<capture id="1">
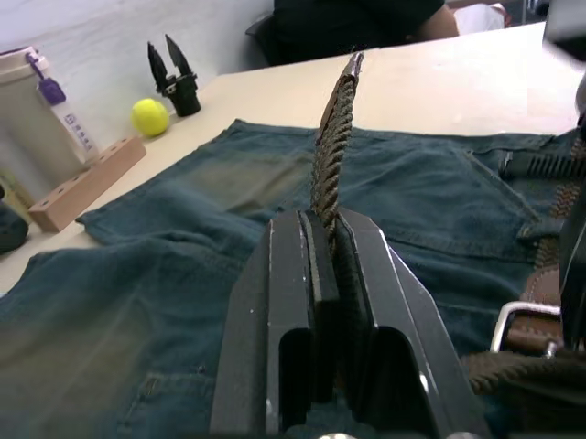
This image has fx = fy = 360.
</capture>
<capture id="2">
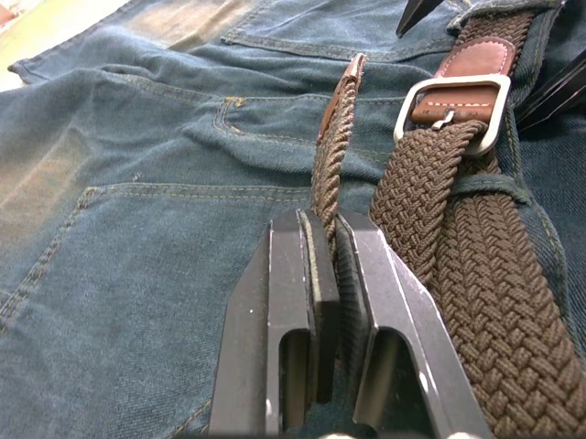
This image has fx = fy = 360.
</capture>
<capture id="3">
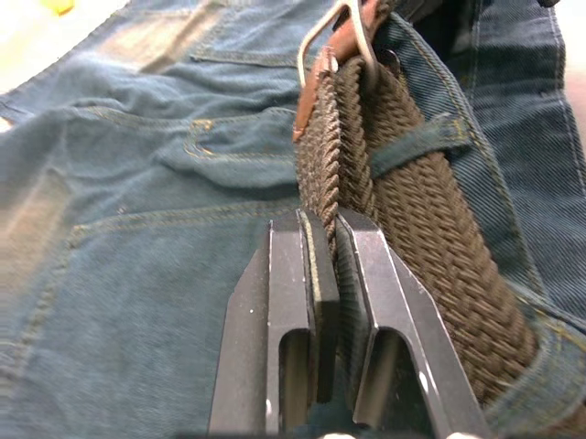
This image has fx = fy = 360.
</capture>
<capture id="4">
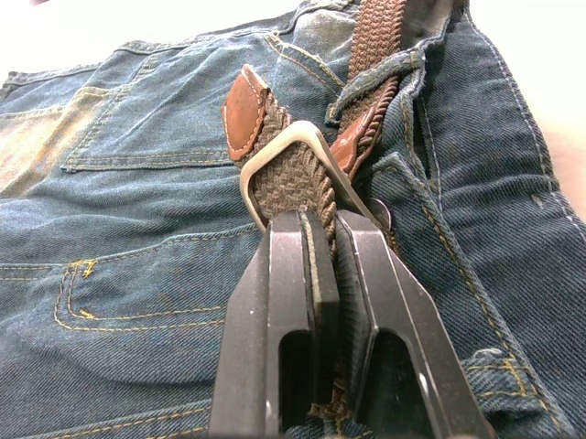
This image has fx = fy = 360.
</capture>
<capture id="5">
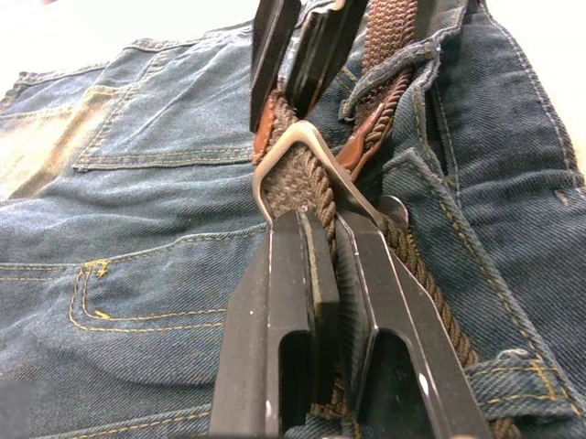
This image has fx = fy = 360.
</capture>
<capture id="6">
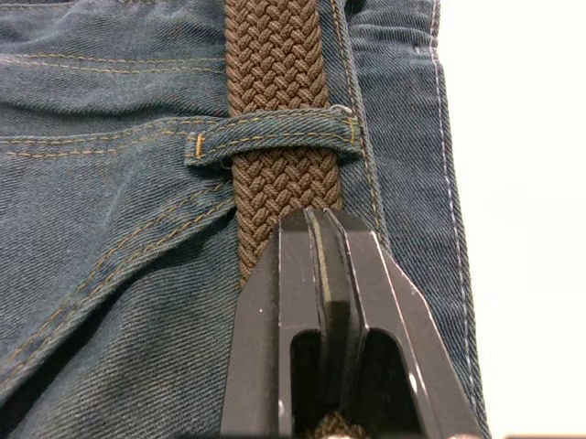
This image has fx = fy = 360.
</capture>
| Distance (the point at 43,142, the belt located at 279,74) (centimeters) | 8.6 |
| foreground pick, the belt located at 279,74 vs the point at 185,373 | point at 185,373 |
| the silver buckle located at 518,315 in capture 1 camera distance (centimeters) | 17.4 |
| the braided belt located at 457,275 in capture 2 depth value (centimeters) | 9.9 |
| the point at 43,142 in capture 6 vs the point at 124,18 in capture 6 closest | point at 43,142 in capture 6 |
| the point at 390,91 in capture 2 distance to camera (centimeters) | 20.7 |
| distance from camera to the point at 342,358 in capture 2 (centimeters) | 7.1 |
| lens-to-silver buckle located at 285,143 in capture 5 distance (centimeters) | 10.7 |
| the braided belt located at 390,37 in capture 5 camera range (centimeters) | 16.6 |
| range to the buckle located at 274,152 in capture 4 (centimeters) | 11.0 |
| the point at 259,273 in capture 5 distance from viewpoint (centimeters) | 6.8 |
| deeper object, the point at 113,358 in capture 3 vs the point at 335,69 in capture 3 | point at 113,358 in capture 3 |
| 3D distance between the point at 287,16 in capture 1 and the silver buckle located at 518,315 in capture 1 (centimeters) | 95.8 |
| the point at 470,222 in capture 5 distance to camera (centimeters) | 12.5 |
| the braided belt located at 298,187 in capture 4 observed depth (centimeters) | 10.3 |
